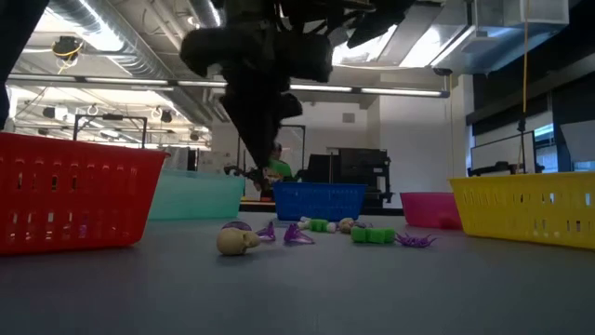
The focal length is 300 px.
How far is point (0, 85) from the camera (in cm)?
38.9
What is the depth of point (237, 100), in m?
0.306
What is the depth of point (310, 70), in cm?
31.6
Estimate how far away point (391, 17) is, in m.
0.463
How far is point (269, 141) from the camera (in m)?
0.322
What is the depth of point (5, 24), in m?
0.367
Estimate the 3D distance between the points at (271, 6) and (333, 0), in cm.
6.6
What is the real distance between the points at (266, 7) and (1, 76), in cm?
35.5
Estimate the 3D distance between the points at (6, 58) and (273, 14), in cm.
34.7
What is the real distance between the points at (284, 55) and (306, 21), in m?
0.073
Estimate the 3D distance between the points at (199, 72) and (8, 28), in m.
0.301
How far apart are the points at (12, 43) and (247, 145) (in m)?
0.344
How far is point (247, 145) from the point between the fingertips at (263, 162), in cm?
2.4
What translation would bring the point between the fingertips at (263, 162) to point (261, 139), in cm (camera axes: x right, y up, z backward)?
-0.1, 2.3, 1.1
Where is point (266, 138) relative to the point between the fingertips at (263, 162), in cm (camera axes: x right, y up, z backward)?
0.4, 2.4, 0.8
